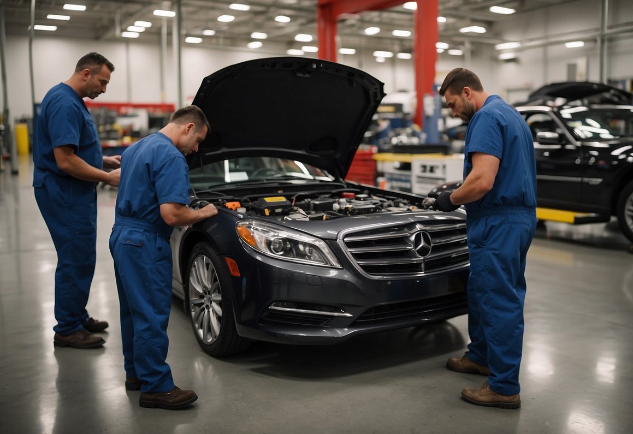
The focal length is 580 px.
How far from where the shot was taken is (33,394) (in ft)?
9.29

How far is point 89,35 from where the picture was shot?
86.2 feet

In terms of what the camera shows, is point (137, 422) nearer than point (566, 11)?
Yes

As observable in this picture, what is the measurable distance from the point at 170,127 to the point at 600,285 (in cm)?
384

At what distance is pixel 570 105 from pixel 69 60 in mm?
24348

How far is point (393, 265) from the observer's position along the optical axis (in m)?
2.99

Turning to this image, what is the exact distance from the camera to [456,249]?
3.27m

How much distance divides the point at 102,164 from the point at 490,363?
2.58 meters

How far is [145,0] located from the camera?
18079mm

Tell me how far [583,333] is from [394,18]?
21715 millimetres

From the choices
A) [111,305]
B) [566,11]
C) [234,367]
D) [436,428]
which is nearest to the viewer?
[436,428]

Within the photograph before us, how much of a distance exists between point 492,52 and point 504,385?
2765 centimetres

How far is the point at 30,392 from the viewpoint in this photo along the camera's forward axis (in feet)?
9.34

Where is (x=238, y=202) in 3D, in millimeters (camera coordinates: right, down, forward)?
(-496, -94, 3669)

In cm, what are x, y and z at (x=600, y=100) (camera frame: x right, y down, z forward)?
(411, -169, 833)

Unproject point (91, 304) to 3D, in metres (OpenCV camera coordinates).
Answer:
(-1.73, 0.67, 4.45)

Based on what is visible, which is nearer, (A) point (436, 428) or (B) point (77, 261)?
(A) point (436, 428)

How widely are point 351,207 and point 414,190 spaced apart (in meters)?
4.91

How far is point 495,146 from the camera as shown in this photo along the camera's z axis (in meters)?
2.58

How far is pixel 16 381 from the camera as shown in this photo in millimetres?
2985

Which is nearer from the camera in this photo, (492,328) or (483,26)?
(492,328)

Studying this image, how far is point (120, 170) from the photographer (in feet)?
9.08

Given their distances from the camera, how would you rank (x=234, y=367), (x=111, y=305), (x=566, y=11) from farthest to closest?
1. (x=566, y=11)
2. (x=111, y=305)
3. (x=234, y=367)
